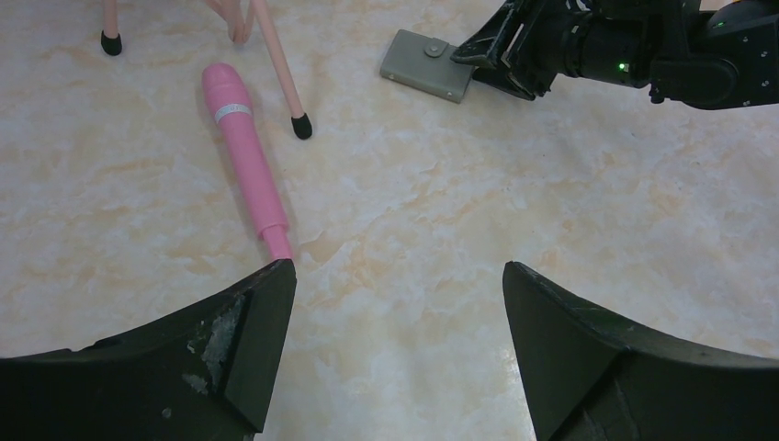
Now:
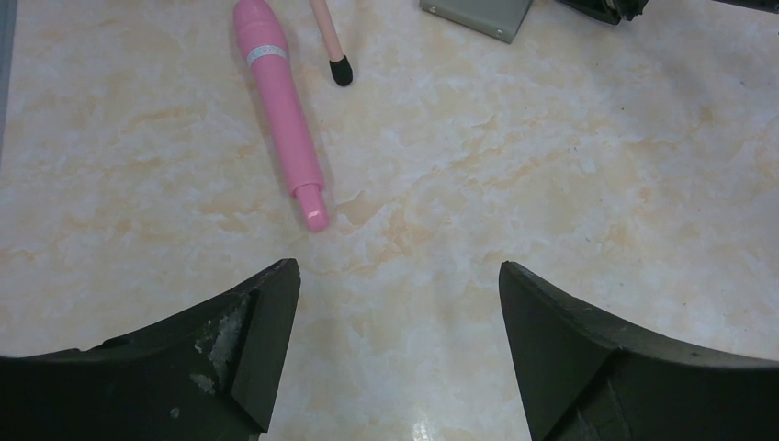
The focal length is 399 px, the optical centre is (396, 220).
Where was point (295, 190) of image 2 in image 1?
[262, 231]
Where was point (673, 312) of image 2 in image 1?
hidden
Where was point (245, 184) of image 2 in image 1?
[212, 228]
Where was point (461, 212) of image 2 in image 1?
[414, 247]
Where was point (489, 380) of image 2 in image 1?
[448, 398]
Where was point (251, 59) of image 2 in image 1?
[219, 116]
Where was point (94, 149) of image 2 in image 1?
[57, 200]
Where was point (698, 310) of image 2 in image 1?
hidden
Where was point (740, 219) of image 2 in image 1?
[644, 242]
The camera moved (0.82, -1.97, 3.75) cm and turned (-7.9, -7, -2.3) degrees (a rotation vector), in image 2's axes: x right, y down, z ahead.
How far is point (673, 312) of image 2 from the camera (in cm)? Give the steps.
Match in image 1: hidden, so can't triangulate
Depth ≈ 33.0 cm
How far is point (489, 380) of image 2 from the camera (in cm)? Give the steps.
Match in image 1: (448, 398)
Lens distortion: small
With the camera's turn undone = (448, 398) rotated by (7.9, 7, 2.3) degrees = (489, 341)
Parallax in y = 341 − 380 = -39 px
Pixels from centre = 341 − 220 = 121 px
Depth = (focal length × move down − pixels from centre × move ahead) ÷ parallax = (399 × (-1.97) − 121 × 3.75) ÷ (-39) = (-786.03 − 453.75) ÷ (-39) = -1239.78 ÷ (-39) = 31.8 cm
